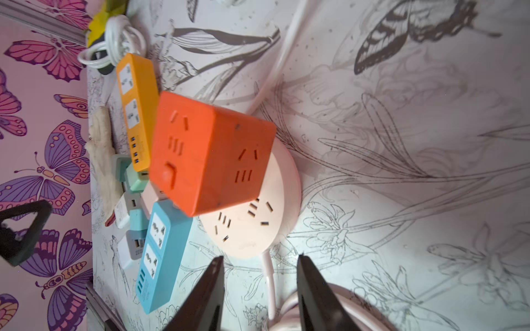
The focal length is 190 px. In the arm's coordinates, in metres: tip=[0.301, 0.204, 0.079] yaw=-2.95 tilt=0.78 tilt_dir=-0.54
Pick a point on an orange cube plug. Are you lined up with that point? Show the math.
Orange cube plug: at (209, 151)
Spot straight below the gripper: (313, 231)
Offset right in the image ≈ -0.024 m
Offset up in the image ≈ 0.056 m
Image right, in the arm's axes = (cos(yaw), sin(yaw)) = (cos(-2.95), sin(-2.95)) = (-0.982, -0.190)
Image up, in the arm's axes = (-sin(yaw), cos(yaw)) = (0.190, -0.982)
Move = offset right * image right + offset up * image up = -0.024 * (-0.982, -0.190) + 0.056 * (0.190, -0.982) = (0.034, -0.050) m
Goal = tip + move = (0.301, 0.204) + (0.034, -0.050) = (0.335, 0.154) m
Length of the move = sqrt(0.034^2 + (-0.050)^2) = 0.060 m
Lined up (within 0.02 m)? 0.060 >= 0.02, so no
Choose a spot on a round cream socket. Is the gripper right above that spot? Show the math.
Round cream socket: at (258, 232)
Spot straight below the gripper: (313, 231)
Offset right in the image ≈ -0.034 m
Offset up in the image ≈ 0.000 m
Image right, in the arm's axes = (cos(yaw), sin(yaw)) = (cos(-2.95), sin(-2.95)) = (-0.982, -0.190)
Image up, in the arm's axes = (-sin(yaw), cos(yaw)) = (0.190, -0.982)
Move = offset right * image right + offset up * image up = -0.034 * (-0.982, -0.190) + 0.000 * (0.190, -0.982) = (0.033, 0.006) m
Goal = tip + move = (0.301, 0.204) + (0.033, 0.006) = (0.334, 0.210) m
Length of the move = sqrt(0.033^2 + 0.006^2) = 0.034 m
Lined up (within 0.02 m)? 0.034 >= 0.02, so no
